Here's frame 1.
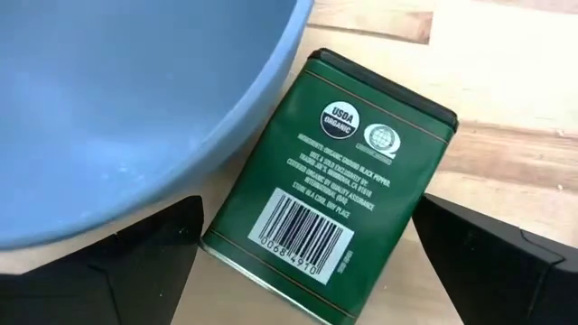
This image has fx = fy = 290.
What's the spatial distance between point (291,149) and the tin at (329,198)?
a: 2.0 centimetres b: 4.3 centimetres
a

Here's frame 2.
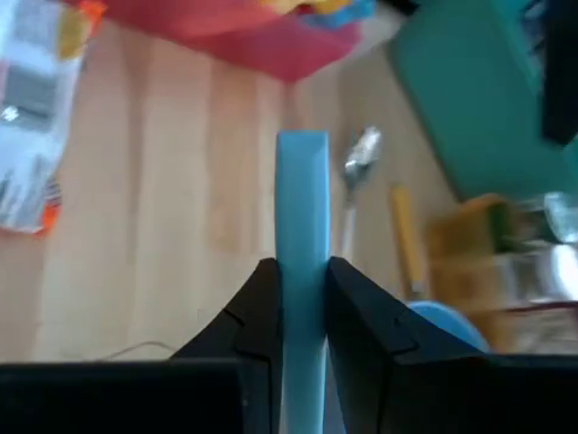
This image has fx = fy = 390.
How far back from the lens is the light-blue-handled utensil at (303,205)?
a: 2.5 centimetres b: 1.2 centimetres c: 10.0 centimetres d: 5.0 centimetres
c

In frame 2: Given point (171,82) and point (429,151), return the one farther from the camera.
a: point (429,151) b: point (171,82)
a

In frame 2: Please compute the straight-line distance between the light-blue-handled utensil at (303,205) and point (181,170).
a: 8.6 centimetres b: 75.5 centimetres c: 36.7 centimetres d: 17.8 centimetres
d

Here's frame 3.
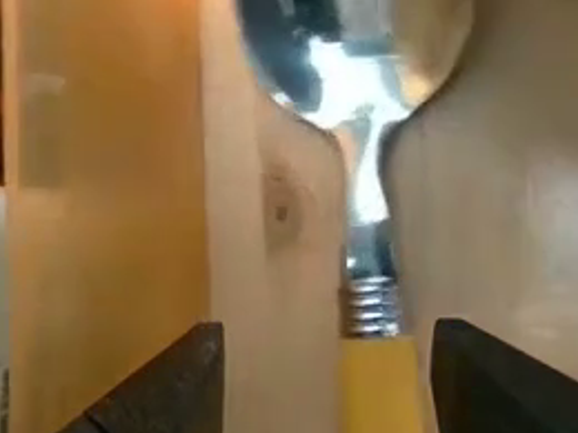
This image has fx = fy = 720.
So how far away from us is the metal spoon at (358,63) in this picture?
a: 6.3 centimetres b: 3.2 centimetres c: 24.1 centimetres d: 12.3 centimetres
d

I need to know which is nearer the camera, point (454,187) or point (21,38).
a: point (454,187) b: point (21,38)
b

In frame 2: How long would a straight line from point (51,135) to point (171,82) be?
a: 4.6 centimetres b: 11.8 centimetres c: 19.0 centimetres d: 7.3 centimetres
b

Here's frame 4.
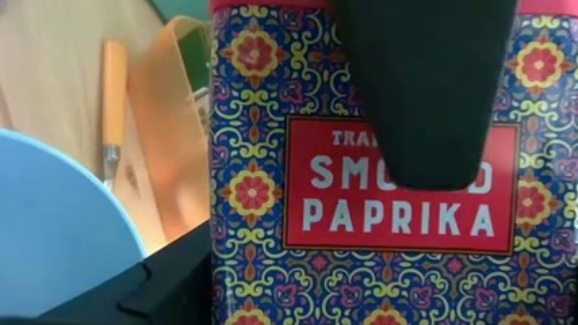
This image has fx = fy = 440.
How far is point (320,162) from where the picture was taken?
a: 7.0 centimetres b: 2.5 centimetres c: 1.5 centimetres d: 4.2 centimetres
a

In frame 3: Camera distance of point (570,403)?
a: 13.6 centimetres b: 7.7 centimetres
b

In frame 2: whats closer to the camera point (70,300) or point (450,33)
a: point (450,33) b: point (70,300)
b

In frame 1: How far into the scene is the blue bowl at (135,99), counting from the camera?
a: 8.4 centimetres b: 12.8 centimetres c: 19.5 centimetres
b

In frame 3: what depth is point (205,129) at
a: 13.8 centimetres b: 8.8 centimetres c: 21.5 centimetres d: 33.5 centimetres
a

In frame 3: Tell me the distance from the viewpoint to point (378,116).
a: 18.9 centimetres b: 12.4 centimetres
b

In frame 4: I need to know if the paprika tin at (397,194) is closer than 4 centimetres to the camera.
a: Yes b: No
b

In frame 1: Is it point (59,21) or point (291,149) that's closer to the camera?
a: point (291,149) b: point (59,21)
a

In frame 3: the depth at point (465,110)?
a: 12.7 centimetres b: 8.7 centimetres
a

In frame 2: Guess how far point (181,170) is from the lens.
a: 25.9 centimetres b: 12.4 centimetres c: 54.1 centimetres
a

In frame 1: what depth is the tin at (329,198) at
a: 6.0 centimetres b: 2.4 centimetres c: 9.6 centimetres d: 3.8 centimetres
c

